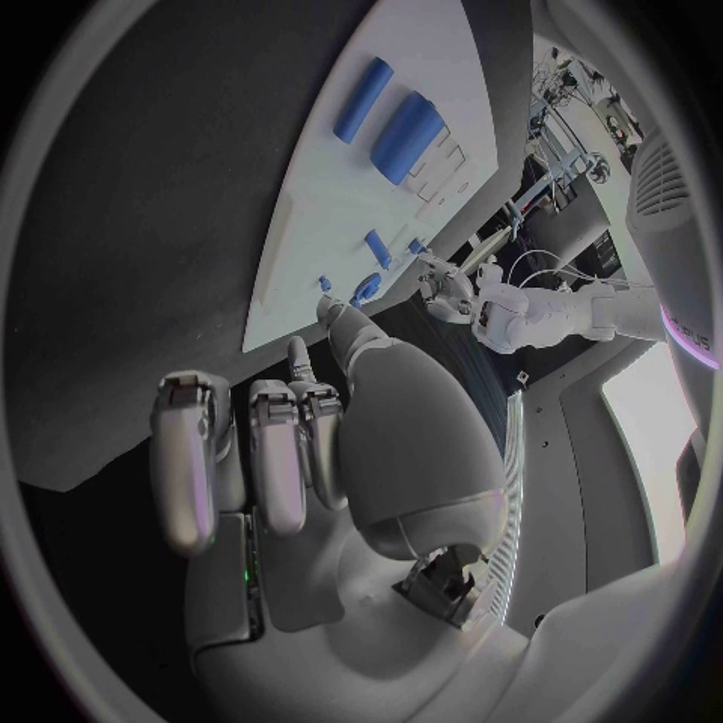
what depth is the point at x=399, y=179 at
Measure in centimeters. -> 13.8 cm or so.
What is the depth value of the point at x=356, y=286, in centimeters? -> Maybe 36.8 cm.
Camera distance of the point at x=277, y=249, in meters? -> Depth: 0.153 m.
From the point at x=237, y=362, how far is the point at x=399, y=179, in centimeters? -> About 30.8 cm apart.
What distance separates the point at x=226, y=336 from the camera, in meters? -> Its depth is about 0.231 m.
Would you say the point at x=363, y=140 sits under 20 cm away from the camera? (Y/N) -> Y.
